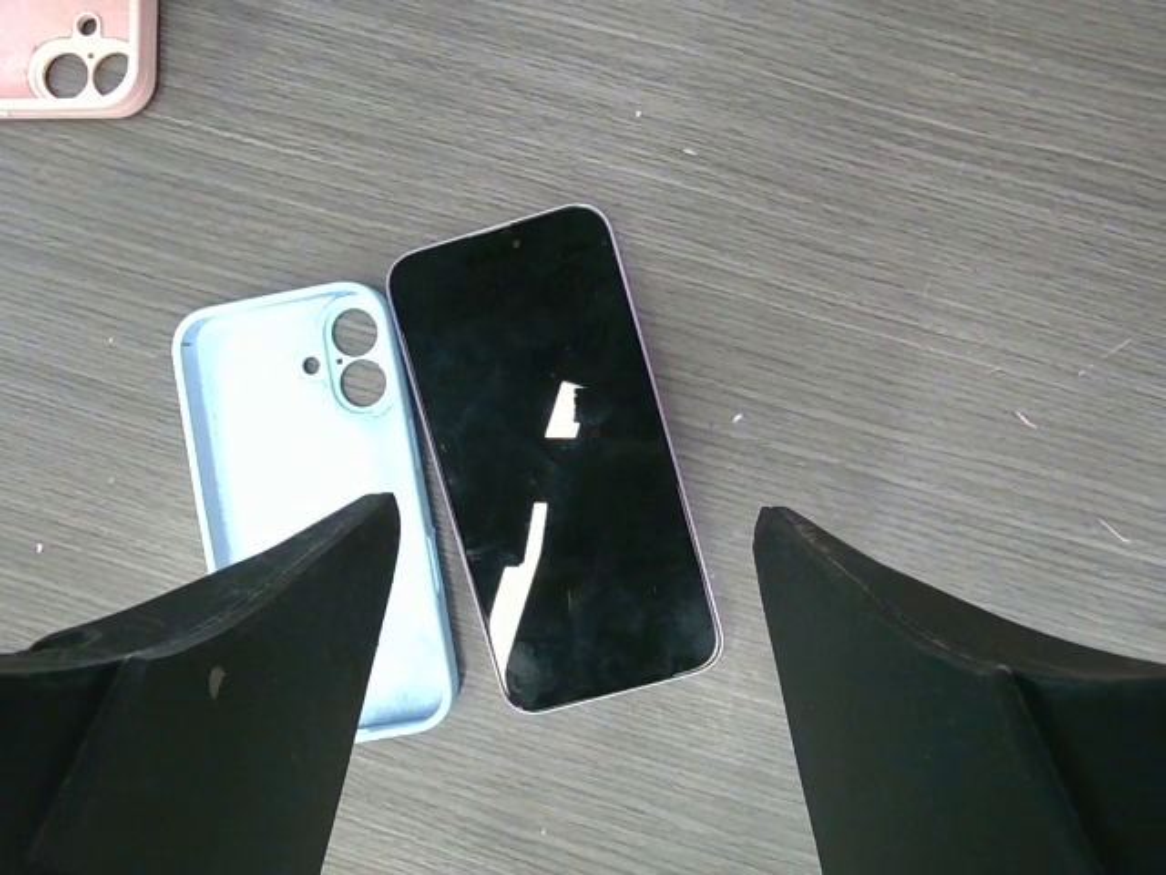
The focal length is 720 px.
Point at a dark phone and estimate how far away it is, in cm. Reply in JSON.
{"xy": [516, 318], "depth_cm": 23.5}
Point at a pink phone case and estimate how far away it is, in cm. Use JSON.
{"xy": [42, 31], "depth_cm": 24.6}
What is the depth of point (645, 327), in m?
0.24
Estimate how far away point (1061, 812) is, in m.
0.06
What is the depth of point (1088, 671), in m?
0.06
